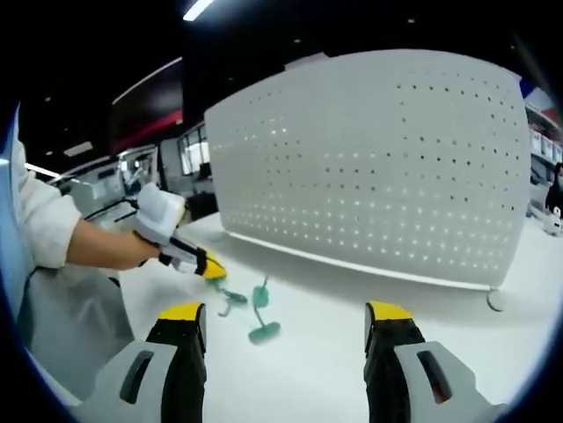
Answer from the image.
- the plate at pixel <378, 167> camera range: 24.3 centimeters
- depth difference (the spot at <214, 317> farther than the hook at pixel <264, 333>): 3.5 centimeters
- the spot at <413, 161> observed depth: 20.7 centimeters
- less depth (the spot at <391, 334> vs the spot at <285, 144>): the spot at <391, 334>
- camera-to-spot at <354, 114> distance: 23.3 centimeters
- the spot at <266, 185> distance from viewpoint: 38.5 centimeters
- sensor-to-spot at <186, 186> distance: 423.2 centimeters
